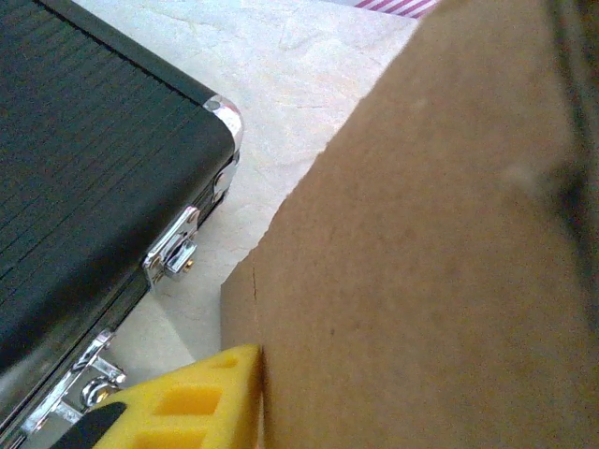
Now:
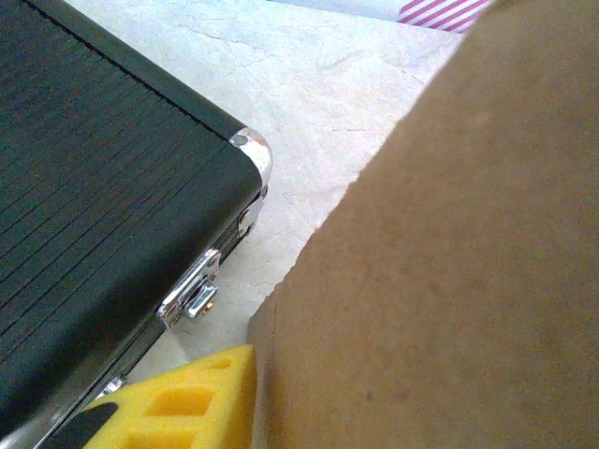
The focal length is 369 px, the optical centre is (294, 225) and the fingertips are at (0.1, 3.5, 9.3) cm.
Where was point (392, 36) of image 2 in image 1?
[350, 19]
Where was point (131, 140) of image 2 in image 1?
[109, 105]
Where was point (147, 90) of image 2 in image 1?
[122, 60]
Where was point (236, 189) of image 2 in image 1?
[211, 151]
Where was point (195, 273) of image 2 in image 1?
[176, 228]
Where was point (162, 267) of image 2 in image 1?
[145, 220]
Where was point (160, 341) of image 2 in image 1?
[144, 303]
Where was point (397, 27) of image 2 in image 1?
[354, 11]
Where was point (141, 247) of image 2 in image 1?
[126, 201]
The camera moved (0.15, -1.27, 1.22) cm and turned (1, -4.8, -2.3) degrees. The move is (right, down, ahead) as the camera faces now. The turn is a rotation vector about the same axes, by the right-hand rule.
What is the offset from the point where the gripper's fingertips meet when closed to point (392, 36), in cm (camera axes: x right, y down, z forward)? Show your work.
In image 1: (350, 19)
Lens distortion: small
Corrected for the turn = (350, 19) rotated by (-1, 4.8, 2.3) degrees = (390, 27)
Parallax in y = 27 − 36 = -9 px, too small to triangulate
Depth ≈ 26.1 cm
Right of the camera ≈ 7.0 cm
Down from the camera ≈ -13.6 cm
Offset = (right, down, depth) − fingertips = (7.0, -13.6, 26.1) − (0.1, 3.5, 9.3) = (6.9, -17.1, 16.8) cm
Between the fingers? no
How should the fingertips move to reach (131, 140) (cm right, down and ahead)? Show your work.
In image 1: (109, 105)
Lens distortion: small
Corrected for the turn = (109, 105) rotated by (-1, 4.8, 2.3) degrees = (152, 110)
Parallax in y = 110 − 140 = -30 px
Pixels from centre = 110 − 225 = -115 px
Depth = (focal length × move down − pixels from centre × move ahead) ÷ parallax = (369 × (-1.27) − (-115) × 1.22) ÷ (-30) = (-468.63 − (-140.3)) ÷ (-30) = -328.33 ÷ (-30) = 10.9 cm
Right of the camera = (x − centre x) × depth ÷ focal length = (131 − 294) × 10.9 ÷ 369 = -4.8 cm
Down from the camera = (y − centre y) × depth ÷ focal length = (140 − 225) × 10.9 ÷ 369 = -2.5 cm
Offset = (right, down, depth) − fingertips = (-4.8, -2.5, 10.9) − (0.1, 3.5, 9.3) = (-4.9, -6.0, 1.6) cm
Between the fingers? no
